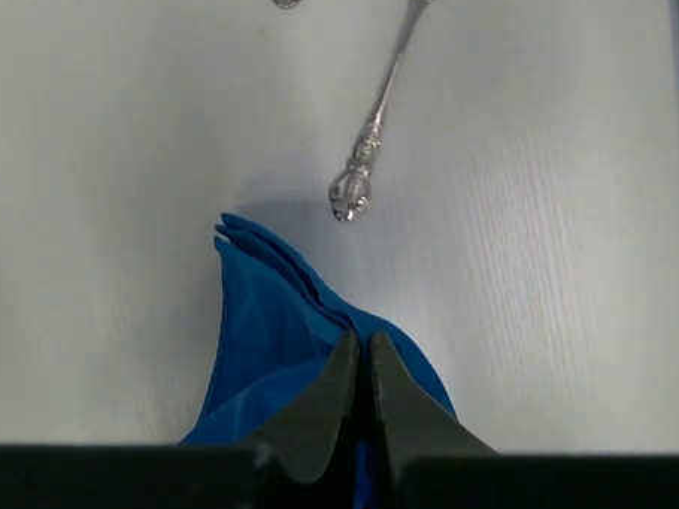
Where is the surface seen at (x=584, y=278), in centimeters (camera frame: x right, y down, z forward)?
(15.5, 1.5, 36.0)

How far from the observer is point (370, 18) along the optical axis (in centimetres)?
34.7

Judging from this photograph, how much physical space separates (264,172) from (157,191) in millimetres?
71

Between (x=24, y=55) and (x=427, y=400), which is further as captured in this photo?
(x=24, y=55)

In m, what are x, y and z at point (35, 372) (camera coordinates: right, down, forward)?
(-0.209, 0.081, 0.410)

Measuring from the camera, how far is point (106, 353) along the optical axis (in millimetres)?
402

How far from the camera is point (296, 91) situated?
359 millimetres

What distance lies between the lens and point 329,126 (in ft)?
1.183

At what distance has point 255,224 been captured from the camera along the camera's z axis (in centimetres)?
36.4

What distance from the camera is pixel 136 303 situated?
1.291 feet

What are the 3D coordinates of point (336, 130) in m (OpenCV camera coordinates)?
(-0.001, -0.076, 0.360)

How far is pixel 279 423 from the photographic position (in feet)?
0.287

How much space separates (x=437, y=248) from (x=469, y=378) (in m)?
0.089

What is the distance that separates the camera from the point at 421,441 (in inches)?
3.09

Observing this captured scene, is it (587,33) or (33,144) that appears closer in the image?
(587,33)

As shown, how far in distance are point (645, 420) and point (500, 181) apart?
187 mm

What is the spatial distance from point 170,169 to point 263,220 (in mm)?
66

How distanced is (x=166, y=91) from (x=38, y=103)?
0.083 m

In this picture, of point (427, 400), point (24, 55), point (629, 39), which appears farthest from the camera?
point (24, 55)

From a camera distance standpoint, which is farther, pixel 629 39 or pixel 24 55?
pixel 24 55

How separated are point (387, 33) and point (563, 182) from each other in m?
0.139

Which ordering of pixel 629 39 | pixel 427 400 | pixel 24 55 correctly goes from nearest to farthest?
pixel 427 400 < pixel 629 39 < pixel 24 55

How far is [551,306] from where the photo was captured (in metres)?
0.365
